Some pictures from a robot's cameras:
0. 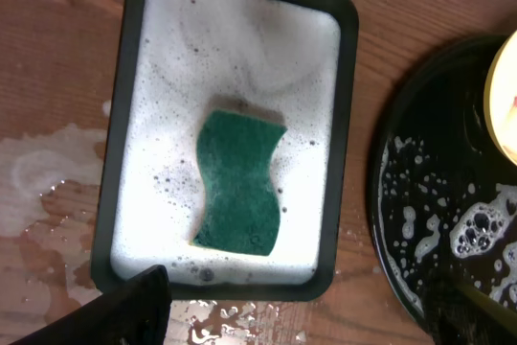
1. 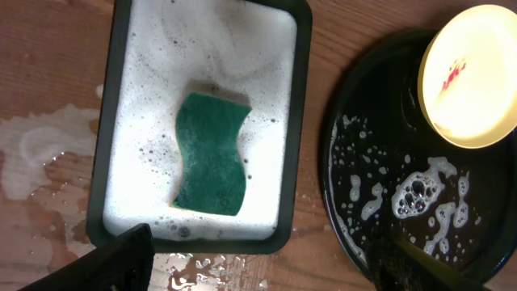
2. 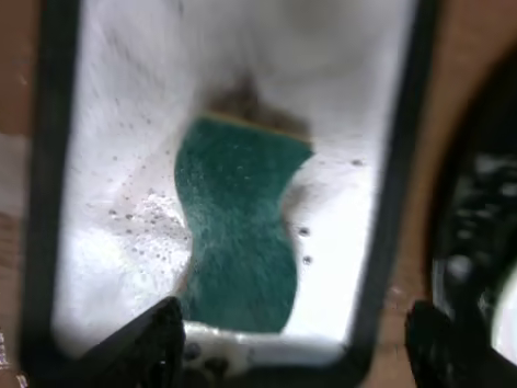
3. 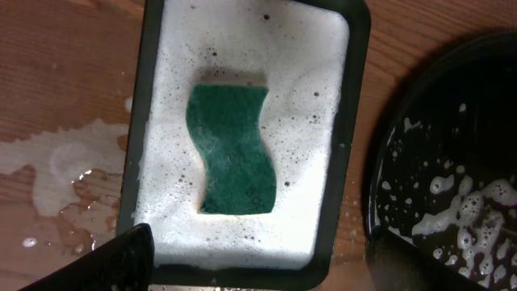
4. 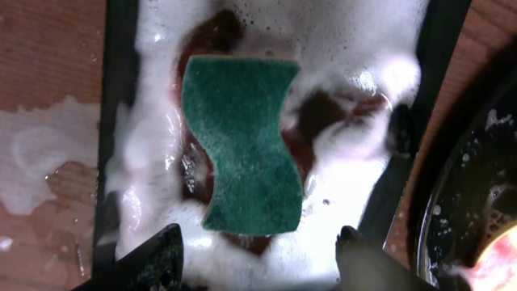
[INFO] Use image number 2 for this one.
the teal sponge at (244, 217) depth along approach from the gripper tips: 10 cm
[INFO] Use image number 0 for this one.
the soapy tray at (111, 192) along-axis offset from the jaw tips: 14 cm
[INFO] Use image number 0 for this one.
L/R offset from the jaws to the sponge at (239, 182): 5 cm to the left
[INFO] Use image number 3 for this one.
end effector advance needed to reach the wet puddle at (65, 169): 13 cm
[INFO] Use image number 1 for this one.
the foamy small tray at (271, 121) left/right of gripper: right
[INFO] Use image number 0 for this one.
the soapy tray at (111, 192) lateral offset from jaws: 15 cm to the left
